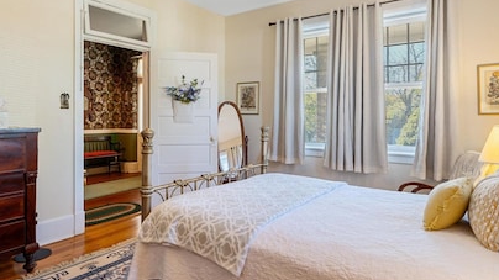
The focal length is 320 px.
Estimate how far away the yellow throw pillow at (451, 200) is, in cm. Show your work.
Edge pixels: (455, 178), (439, 230)
Actual size ~ 24.4 cm
Size in the image = sqrt((455 - 439)**2 + (230 - 178)**2) = 54 px
Distance from the camera = focal length * actual size / size in the image = 320 * 24.4 / 54 = 144.6 cm
